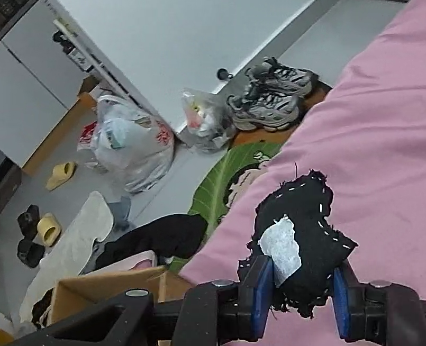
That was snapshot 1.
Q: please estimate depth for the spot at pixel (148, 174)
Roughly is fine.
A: It's 1.4m away.
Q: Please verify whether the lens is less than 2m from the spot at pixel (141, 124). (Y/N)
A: Y
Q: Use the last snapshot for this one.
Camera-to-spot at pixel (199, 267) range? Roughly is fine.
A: Its depth is about 0.4m.
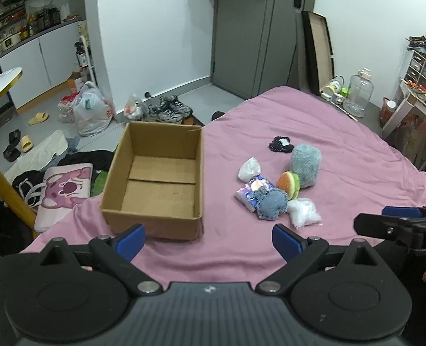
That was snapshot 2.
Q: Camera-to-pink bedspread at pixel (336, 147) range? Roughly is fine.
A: Its depth is about 0.5m.
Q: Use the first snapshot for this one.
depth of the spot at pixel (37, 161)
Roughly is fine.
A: Its depth is about 2.3m.
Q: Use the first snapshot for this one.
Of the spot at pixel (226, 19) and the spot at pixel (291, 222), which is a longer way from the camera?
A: The spot at pixel (226, 19) sits farther back.
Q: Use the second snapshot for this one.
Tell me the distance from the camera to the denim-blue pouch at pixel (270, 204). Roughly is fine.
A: Roughly 0.4m.
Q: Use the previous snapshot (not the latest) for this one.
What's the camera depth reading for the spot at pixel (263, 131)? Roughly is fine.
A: 1.2m from the camera.
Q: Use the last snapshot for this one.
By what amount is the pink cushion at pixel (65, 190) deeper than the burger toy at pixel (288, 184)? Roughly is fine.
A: The pink cushion at pixel (65, 190) is 0.4m farther back.
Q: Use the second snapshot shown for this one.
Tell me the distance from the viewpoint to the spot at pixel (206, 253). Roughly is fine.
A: Depth: 0.3m.
